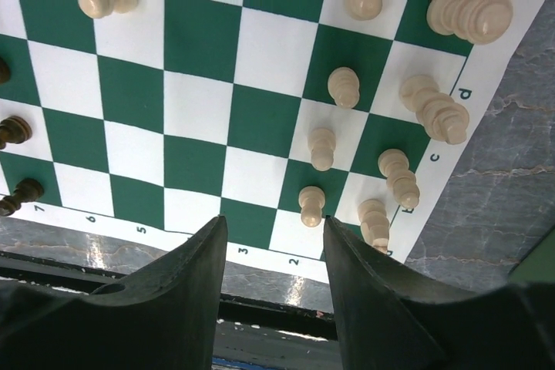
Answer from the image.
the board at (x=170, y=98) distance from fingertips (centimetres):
9.4
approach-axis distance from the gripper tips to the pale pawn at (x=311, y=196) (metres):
0.040
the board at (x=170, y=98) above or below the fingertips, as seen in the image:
above
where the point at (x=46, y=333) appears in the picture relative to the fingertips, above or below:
below
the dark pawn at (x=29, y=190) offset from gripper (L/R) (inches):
6.4 left
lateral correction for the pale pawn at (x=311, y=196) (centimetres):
2.1 right
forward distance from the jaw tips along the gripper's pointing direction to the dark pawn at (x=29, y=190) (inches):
2.2
